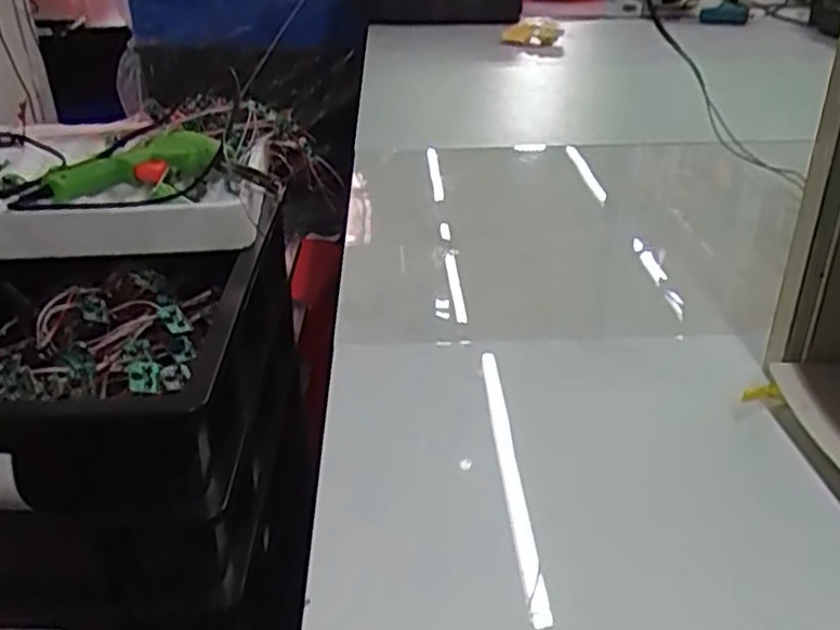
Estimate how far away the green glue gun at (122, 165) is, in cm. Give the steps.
Edges: (41, 179), (218, 148)
True span ≈ 15.9 cm
Apparent span = √((218 − 41)² + (179 − 148)²) = 180 px
Focal length ≈ 790 px
Depth = focal length × true span ÷ apparent span = 790 × 15.9 ÷ 180 = 69.8 cm
